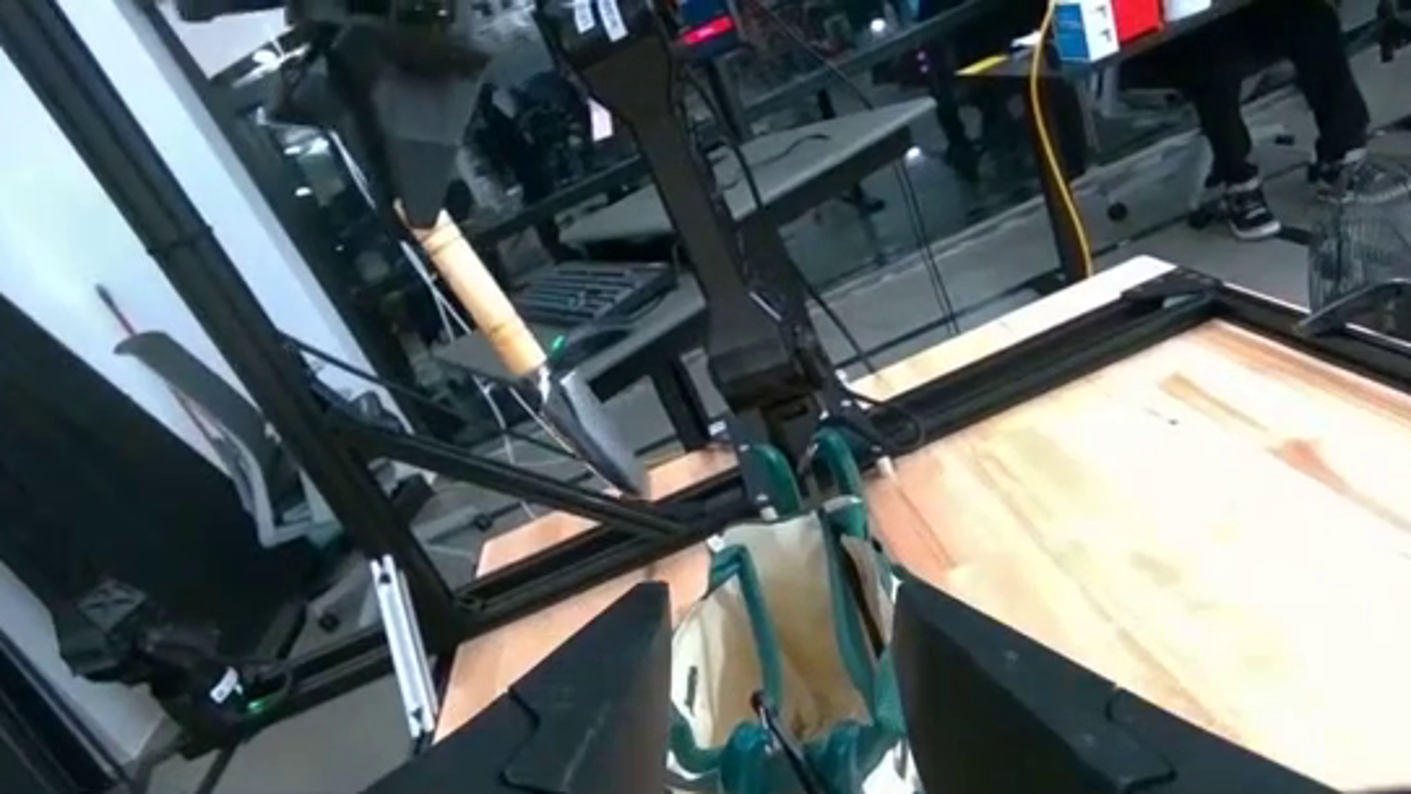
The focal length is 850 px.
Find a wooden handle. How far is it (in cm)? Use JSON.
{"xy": [449, 248], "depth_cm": 37.5}
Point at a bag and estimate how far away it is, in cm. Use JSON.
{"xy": [784, 633], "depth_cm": 40.1}
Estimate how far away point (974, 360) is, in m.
0.831
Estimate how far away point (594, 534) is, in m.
0.794
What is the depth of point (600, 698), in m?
0.072
